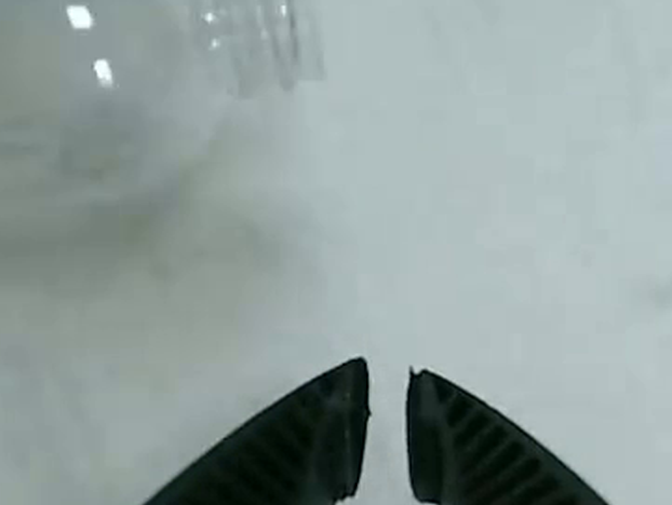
What's the z-distance of the capless bottle near (x=10, y=64) from the camera in meters?
0.155 metres
Straight-line distance, the capless bottle near (x=10, y=64) to pixel (x=576, y=300) in meters?
0.113 metres
For the log: distance between pixel (x=209, y=300) and pixel (x=615, y=310) in meters?
0.081 metres
In this picture, how far from the camera is pixel (x=237, y=304) in meters?
0.165 metres
